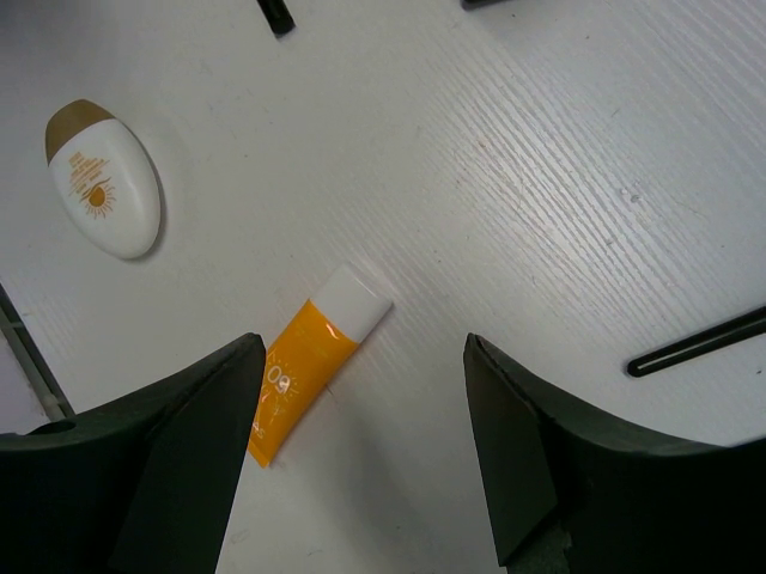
- the thin brush handle at 679,353 horizontal offset from tool tip: 13.3 centimetres to the right.
- distance from fingertips to the orange white-capped tube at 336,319: 8.4 centimetres.
- forward distance from the gripper tips along the approach axis to the thin brush handle at 679,353: 2.5 centimetres.
